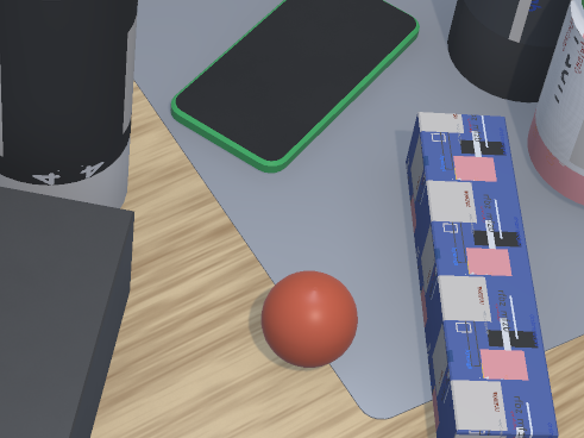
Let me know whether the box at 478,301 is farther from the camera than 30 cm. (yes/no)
yes
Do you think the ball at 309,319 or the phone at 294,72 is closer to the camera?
the ball
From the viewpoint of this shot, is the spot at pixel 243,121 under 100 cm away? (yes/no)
yes
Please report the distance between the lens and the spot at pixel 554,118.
about 79.3 cm
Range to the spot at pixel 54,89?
about 69.1 cm
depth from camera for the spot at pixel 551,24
about 82.1 cm
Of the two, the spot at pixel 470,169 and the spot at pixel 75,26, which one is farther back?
the spot at pixel 470,169
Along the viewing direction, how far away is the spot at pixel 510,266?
about 73.8 cm
